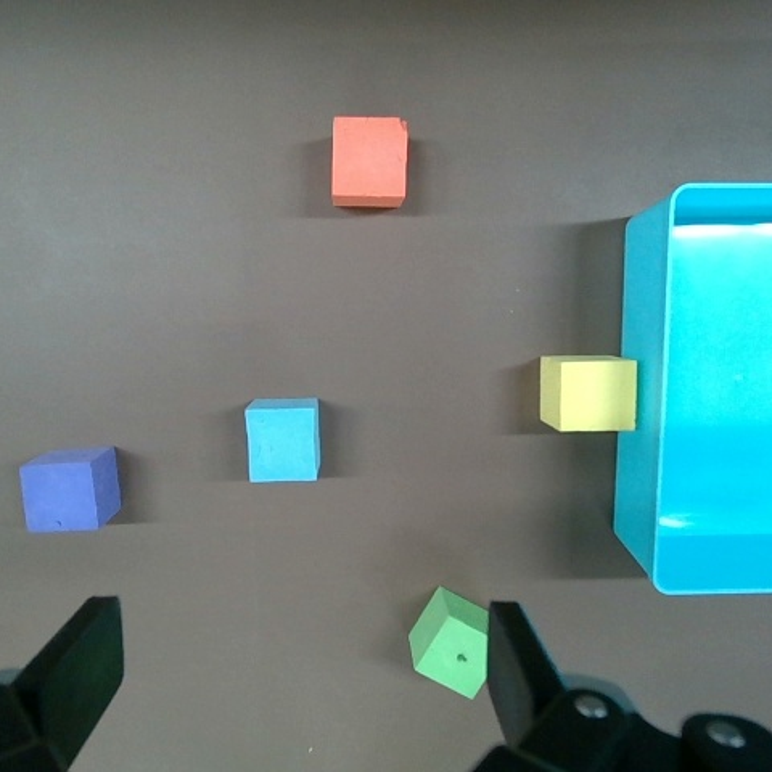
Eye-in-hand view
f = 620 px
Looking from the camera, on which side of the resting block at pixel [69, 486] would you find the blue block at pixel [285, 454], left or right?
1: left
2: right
2
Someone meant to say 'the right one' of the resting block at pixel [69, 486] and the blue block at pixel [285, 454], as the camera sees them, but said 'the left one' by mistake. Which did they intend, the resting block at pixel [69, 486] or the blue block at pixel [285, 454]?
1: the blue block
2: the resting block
1
